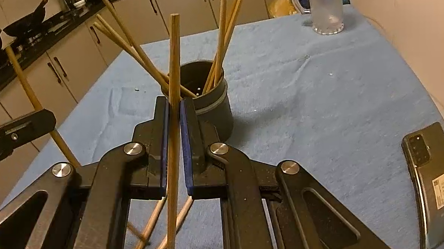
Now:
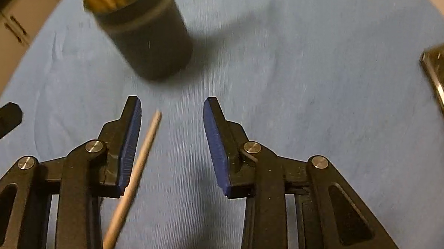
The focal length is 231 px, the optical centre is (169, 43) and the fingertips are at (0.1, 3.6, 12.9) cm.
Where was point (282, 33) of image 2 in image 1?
[300, 120]
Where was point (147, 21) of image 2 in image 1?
[209, 108]
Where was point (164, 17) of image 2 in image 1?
[218, 107]
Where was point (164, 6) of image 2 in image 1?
[220, 101]
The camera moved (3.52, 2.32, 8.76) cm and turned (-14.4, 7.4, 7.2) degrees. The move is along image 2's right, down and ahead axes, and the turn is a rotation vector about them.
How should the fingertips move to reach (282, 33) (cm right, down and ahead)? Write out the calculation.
In image 1: (300, 120)
Lens distortion: too large to triangulate
Depth ≈ 21.8 cm
Right of the camera ≈ 11.6 cm
Down from the camera ≈ -1.0 cm
Offset = (right, down, depth) - fingertips = (11.6, -1.0, 21.8) - (0.1, 3.6, 12.9) = (11.5, -4.6, 8.9) cm
Is that point where the fingertips would close? no
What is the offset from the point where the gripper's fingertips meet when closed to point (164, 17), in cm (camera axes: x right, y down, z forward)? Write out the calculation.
In image 1: (218, 107)
Lens distortion: too large to triangulate
Depth ≈ 19.9 cm
Right of the camera = (x - centre x) × depth / focal length = (164 - 169) × 19.9 / 231 = -0.4 cm
Down from the camera = (y - centre y) × depth / focal length = (17 - 43) × 19.9 / 231 = -2.2 cm
Offset = (right, down, depth) - fingertips = (-0.4, -2.2, 19.9) - (0.1, 3.6, 12.9) = (-0.5, -5.8, 7.0) cm
Is that point where the fingertips would close? no
